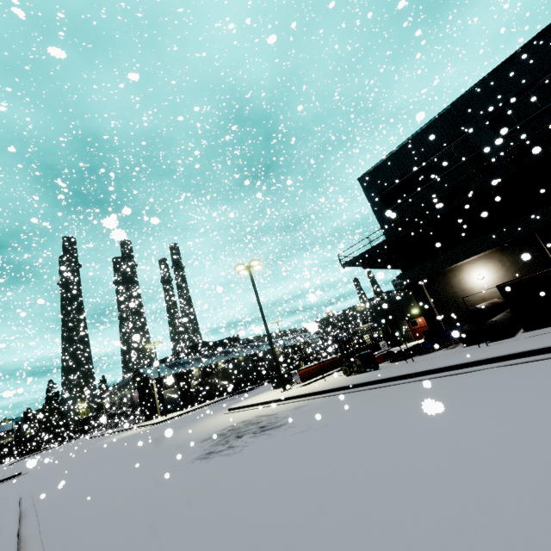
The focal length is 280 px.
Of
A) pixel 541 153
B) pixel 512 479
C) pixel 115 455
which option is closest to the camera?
pixel 512 479

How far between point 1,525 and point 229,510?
8.19 m

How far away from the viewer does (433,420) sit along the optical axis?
234 inches

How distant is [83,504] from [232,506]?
658 cm

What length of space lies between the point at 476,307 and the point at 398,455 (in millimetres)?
12242

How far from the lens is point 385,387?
1103cm

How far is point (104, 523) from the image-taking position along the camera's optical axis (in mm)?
6219

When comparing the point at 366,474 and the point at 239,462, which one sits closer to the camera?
the point at 366,474

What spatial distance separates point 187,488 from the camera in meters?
6.74

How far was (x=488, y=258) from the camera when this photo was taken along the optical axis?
1811cm

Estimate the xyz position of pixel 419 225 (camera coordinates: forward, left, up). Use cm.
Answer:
(1816, -950, 326)

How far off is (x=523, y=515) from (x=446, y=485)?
0.96 meters

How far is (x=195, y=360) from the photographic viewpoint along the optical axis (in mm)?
48750

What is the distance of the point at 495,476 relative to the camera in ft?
11.3

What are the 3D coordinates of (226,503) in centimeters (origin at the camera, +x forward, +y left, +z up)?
(519, 92, -429)

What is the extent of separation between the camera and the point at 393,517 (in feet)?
10.8

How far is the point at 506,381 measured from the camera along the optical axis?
6.93 meters

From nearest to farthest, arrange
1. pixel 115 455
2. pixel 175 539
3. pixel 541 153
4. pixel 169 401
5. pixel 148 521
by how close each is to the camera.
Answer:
pixel 175 539
pixel 148 521
pixel 541 153
pixel 115 455
pixel 169 401

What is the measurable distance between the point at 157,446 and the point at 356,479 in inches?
570

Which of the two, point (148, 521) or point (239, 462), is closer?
point (148, 521)

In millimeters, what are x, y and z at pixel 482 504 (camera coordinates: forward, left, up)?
(3045, -2288, -2526)

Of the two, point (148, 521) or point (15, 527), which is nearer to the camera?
point (148, 521)

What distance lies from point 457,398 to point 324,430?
360 cm
